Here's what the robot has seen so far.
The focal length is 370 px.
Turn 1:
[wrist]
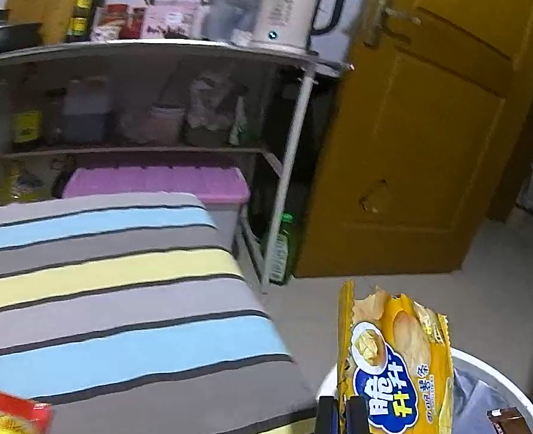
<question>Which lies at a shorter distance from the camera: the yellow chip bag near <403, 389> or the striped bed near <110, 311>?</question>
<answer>The yellow chip bag.</answer>
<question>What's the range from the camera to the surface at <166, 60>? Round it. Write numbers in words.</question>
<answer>One hundred twenty centimetres.</answer>
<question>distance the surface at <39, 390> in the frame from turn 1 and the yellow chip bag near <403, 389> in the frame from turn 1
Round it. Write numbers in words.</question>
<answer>Twenty-two centimetres.</answer>
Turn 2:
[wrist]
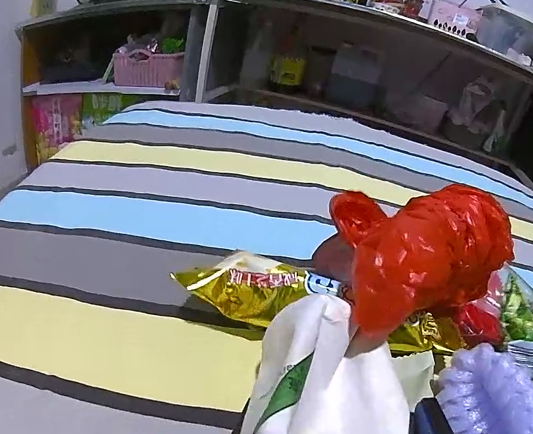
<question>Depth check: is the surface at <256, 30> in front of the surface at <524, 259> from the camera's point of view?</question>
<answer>No.</answer>
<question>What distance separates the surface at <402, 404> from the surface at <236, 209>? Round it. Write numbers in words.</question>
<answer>Eighteen centimetres.</answer>
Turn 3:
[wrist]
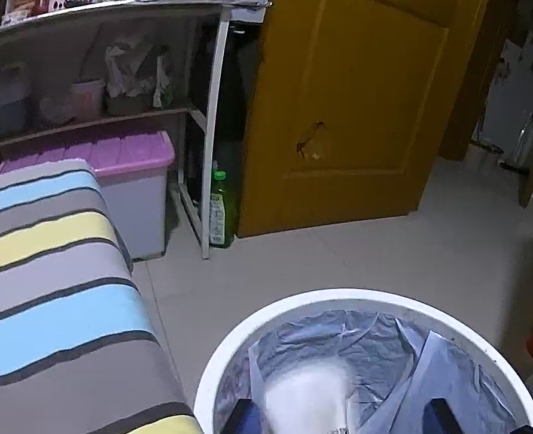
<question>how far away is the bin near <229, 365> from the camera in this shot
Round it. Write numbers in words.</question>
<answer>Twenty-three centimetres.</answer>
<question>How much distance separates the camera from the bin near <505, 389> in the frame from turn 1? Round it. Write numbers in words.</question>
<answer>Twenty-nine centimetres.</answer>
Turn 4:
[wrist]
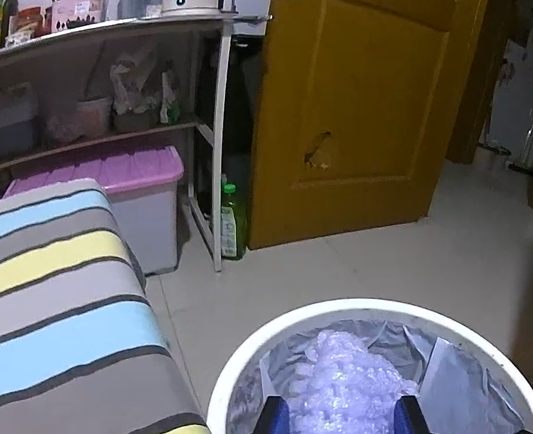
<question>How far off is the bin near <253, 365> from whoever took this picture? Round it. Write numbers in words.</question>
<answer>Twenty-five centimetres.</answer>
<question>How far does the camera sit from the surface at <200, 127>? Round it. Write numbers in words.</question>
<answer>One hundred ten centimetres.</answer>
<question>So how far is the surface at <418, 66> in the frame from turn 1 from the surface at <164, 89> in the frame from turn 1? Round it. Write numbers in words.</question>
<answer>Eighty-four centimetres.</answer>
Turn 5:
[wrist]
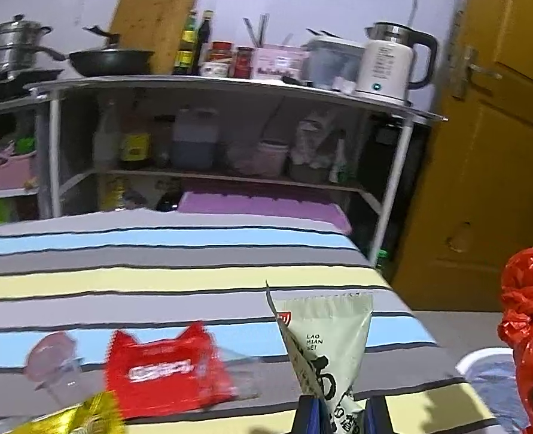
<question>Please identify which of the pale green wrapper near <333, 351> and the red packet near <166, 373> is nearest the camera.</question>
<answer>The pale green wrapper.</answer>
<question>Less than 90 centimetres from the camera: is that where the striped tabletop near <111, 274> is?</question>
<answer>Yes.</answer>
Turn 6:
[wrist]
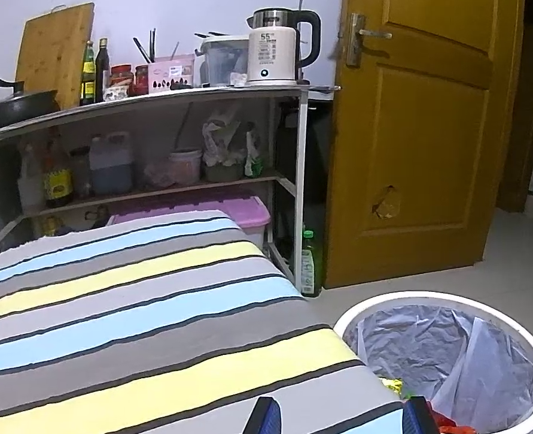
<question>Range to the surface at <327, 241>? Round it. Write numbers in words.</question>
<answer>One hundred twenty-nine centimetres.</answer>
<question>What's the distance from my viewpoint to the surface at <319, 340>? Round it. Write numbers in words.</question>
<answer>Twenty-nine centimetres.</answer>
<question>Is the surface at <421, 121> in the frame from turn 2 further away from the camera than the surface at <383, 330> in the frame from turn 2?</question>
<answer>Yes.</answer>
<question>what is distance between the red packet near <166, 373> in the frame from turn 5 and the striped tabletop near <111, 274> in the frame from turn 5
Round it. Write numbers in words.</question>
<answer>Seventeen centimetres.</answer>
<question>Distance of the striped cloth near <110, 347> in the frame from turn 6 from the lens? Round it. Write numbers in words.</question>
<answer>Twenty-nine centimetres.</answer>
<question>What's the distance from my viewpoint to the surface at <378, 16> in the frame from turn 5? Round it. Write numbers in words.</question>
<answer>One hundred twenty-seven centimetres.</answer>
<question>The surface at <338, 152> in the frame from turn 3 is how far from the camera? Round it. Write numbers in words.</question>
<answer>One hundred twenty-one centimetres.</answer>
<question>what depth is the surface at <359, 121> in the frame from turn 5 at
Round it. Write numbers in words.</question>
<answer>One hundred thirty-eight centimetres.</answer>
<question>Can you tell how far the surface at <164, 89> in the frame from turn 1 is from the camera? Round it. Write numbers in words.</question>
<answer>One hundred twenty-four centimetres.</answer>
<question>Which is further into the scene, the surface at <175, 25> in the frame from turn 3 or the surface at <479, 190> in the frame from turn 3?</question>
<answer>The surface at <479, 190> in the frame from turn 3.</answer>
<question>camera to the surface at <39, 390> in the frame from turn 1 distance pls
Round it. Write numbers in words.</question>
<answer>Nineteen centimetres.</answer>
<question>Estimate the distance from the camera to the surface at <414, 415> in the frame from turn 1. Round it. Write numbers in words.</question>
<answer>Twelve centimetres.</answer>
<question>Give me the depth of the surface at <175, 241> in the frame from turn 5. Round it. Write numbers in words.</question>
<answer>Forty-seven centimetres.</answer>
